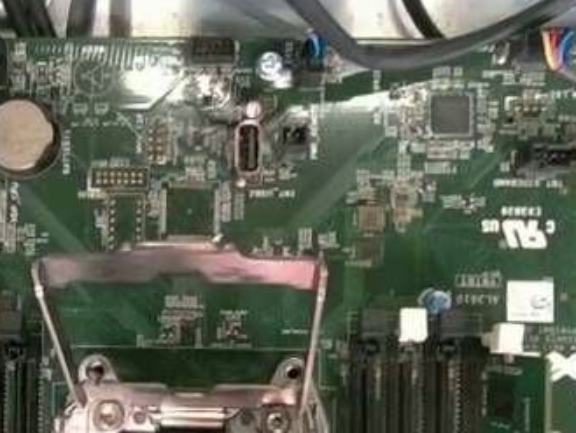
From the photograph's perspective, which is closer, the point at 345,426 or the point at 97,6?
the point at 345,426

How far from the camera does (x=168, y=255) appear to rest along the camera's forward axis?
193 mm

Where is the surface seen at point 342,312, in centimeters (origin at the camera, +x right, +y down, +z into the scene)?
(1.5, 2.7, 19.7)

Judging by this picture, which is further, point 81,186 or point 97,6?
point 97,6

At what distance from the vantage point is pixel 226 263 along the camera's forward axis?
0.638 ft

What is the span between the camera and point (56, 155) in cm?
19.7

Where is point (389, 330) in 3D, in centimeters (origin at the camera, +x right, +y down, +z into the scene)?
(2.7, 3.0, 18.5)

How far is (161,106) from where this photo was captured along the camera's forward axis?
20.2 cm

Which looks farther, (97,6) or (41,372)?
(97,6)

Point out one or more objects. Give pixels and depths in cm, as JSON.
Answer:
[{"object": "cpu cover", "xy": [177, 260], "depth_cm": 19.4}]

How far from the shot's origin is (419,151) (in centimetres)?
20.6

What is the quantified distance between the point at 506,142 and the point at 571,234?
0.103 feet

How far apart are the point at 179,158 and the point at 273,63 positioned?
0.038 metres

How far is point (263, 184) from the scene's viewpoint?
7.91 inches

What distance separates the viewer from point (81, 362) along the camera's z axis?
189mm

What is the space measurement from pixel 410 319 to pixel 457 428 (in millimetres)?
37

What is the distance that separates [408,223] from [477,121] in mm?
35

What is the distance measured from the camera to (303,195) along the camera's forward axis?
7.92 inches
